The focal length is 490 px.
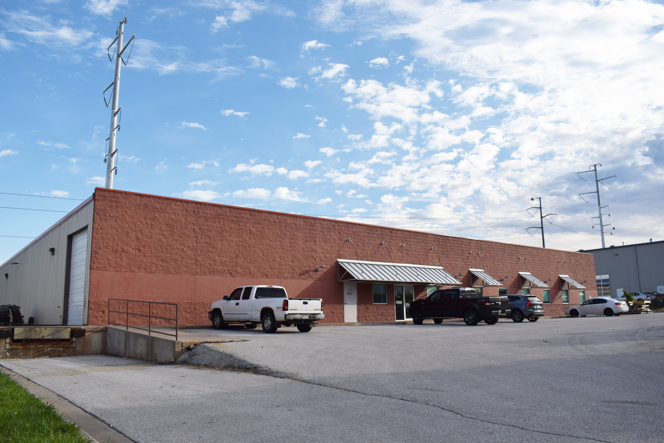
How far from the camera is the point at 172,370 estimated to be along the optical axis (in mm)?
11158

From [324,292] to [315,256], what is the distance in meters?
2.00

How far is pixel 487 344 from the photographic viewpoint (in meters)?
13.7

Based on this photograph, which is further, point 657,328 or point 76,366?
point 657,328

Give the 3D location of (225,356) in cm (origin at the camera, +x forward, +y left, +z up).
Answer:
(1133, 245, -309)

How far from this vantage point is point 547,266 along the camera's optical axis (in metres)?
43.0

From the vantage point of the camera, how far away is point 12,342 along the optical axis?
51.3 ft

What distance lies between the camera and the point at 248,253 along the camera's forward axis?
930 inches

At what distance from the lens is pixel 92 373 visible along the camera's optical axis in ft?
36.1

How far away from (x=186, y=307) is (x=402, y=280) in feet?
41.9

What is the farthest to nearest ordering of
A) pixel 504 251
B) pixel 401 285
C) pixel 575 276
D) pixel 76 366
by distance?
pixel 575 276, pixel 504 251, pixel 401 285, pixel 76 366

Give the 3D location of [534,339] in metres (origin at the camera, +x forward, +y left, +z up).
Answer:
(14.82, -6.04, -3.51)

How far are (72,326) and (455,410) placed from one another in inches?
611

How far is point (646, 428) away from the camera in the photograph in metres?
5.52

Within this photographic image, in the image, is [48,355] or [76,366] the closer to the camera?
[76,366]

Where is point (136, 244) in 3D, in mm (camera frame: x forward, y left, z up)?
(20269, 8051, -939)

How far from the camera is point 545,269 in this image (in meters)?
42.8

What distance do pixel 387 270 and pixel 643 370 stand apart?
65.3 ft

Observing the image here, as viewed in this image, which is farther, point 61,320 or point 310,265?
point 310,265

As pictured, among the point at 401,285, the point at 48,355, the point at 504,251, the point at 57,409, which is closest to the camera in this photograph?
the point at 57,409

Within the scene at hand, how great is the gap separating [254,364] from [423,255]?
23.3 meters

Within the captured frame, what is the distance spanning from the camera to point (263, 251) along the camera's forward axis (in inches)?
951

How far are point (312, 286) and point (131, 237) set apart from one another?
9.59 meters
